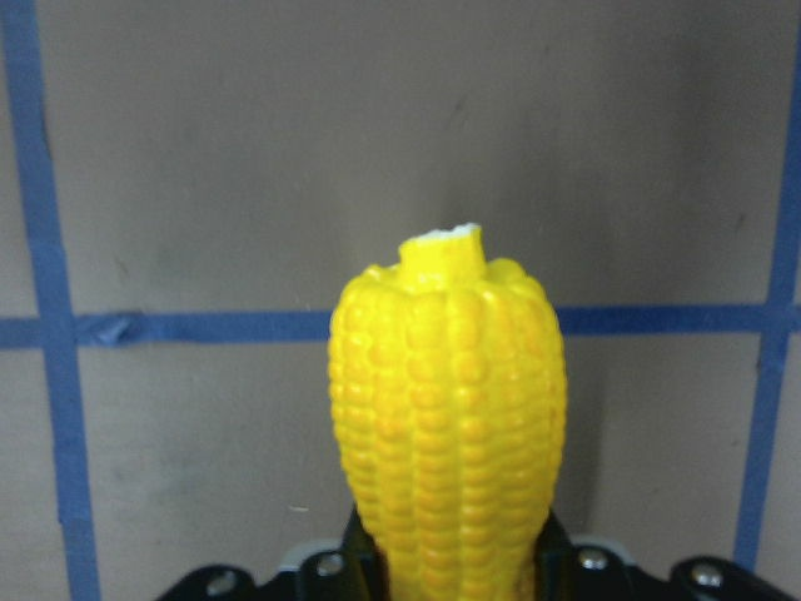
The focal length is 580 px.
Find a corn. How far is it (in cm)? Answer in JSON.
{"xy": [446, 359], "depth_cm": 10.6}
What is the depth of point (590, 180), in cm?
18.4
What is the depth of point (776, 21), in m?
0.180
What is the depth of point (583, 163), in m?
0.183
